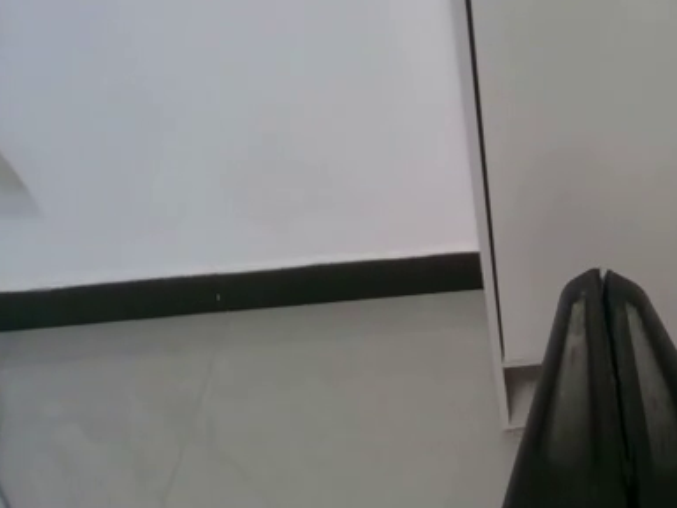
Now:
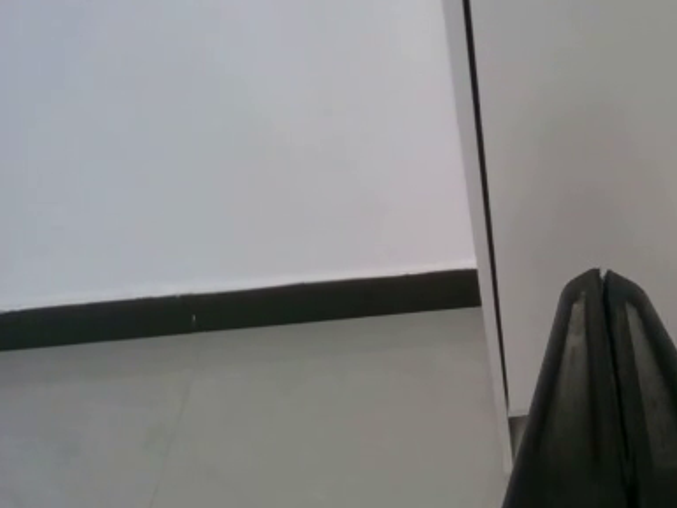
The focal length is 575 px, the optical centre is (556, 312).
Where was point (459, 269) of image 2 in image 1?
[463, 252]
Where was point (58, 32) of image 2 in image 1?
[120, 35]
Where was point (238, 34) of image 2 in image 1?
[271, 35]
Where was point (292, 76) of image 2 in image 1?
[316, 72]
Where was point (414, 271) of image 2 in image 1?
[419, 253]
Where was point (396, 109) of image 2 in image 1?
[406, 102]
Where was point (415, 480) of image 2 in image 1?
[421, 437]
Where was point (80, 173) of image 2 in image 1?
[127, 160]
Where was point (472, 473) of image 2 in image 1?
[473, 431]
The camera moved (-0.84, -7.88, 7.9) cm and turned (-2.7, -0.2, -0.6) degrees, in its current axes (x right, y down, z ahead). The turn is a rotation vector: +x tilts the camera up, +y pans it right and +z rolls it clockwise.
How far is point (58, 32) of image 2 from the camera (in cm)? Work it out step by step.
Same point in image 1: (120, 35)
Lens distortion: too large to triangulate
Estimated depth: about 54.8 cm
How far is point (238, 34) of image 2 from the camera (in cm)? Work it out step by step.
Same point in image 1: (271, 35)
Lens distortion: small
Corrected for the turn = (271, 35) rotated by (2.7, 0.2, 0.6) degrees = (270, -2)
Shift in y = -2 - 34 = -36 px
Pixels from centre = -2 - 312 = -314 px
Depth = (focal length * move down - pixels from centre * move ahead) / shift = (575 * (-7.88) - (-314) * 7.9) / (-36) = (-4531 - (-2480.6)) / (-36) = -2050.4 / (-36) = 57.0 cm
